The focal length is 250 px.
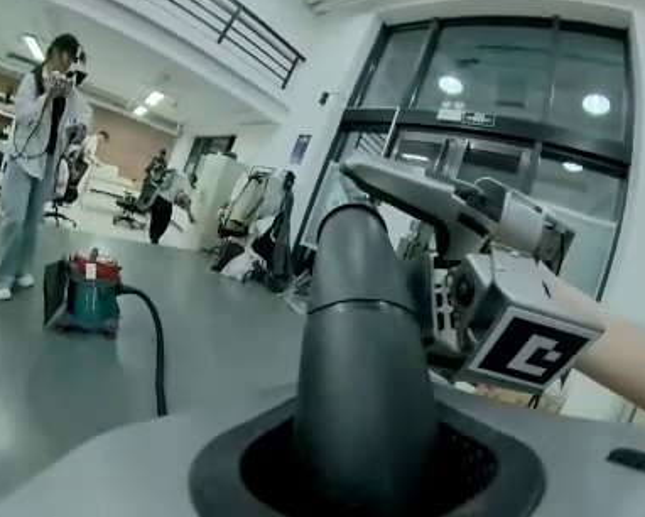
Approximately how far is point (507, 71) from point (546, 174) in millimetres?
1470

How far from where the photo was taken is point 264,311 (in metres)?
2.594

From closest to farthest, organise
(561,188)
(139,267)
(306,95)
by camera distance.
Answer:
(561,188)
(139,267)
(306,95)

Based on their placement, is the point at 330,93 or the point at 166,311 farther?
the point at 330,93

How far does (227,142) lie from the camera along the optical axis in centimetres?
565.1

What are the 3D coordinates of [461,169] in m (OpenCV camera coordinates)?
(1.468, -0.965, 2.394)

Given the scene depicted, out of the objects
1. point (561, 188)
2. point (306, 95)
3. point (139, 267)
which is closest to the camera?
point (561, 188)

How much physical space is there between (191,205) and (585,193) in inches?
222.74

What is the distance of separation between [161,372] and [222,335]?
0.664m

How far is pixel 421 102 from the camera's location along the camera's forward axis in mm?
2840

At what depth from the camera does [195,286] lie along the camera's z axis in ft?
8.478

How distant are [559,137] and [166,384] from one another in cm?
365.7

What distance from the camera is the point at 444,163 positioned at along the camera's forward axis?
8.242 ft

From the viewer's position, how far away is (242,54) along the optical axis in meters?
3.206

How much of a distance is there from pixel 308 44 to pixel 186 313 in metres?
4.643

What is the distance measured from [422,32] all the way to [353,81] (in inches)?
53.02

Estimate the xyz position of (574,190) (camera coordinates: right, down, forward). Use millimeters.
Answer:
(2369, -668, 1686)

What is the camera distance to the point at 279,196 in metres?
3.280

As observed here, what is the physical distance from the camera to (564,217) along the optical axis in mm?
1745

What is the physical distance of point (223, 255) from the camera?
3246 mm

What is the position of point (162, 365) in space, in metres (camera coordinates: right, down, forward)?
(-0.907, 0.592, 1.296)

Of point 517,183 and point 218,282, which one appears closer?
point 517,183
